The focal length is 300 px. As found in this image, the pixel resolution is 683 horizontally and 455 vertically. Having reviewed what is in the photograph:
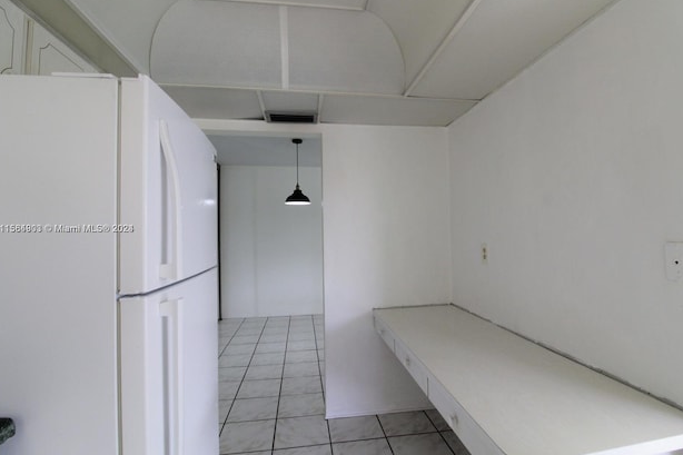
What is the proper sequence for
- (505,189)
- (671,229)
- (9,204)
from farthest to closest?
(505,189) > (671,229) > (9,204)

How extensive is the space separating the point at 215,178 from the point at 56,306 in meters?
0.94

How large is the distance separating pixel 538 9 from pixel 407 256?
5.58 feet

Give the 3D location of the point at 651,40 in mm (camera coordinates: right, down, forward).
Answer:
(1052, -633, 1000)

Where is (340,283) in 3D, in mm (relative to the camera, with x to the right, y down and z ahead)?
(-1, 440, 2363)

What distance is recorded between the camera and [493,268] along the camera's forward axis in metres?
1.90

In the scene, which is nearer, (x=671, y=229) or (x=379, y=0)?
(x=671, y=229)

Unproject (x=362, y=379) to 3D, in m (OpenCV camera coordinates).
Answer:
(0.17, 1.23, 2.41)

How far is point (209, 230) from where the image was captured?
1.44 meters

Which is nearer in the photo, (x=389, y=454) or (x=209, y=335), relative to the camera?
(x=209, y=335)

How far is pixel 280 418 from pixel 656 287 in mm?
2408

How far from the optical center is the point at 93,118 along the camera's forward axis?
0.81 metres

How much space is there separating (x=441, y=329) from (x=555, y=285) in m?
0.69

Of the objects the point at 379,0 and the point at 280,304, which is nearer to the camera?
the point at 379,0

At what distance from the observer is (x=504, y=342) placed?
158 centimetres

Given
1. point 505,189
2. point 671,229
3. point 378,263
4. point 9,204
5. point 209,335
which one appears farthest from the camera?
point 378,263

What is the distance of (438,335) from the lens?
5.71 ft

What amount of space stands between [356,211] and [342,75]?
1010 mm

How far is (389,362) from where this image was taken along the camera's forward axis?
7.96 feet

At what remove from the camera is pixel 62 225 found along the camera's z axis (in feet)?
2.61

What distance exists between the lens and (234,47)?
1.63m

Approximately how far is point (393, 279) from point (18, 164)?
2.14 m

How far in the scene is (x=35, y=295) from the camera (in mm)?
785
